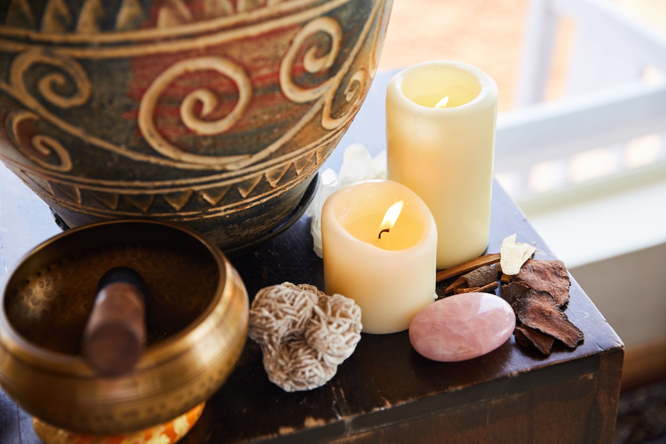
depth of the pink rose quartz stone near (x=461, y=326) - 588 mm
the cinnamon stick near (x=467, y=267) camera range - 663 mm
depth of the white quartz crystal - 710 mm
the wooden mallet distance from lens - 481 mm
the point at (x=283, y=308) camera depth - 570 mm
nearer item, the point at (x=532, y=275) vs the point at (x=233, y=303) - the point at (x=233, y=303)
the white quartz crystal near (x=346, y=176) to the pink rose quartz stone near (x=461, y=326) straight line - 171 mm
dist the cinnamon stick near (x=467, y=267) to the wooden mallet near (x=116, y=323) - 271 mm
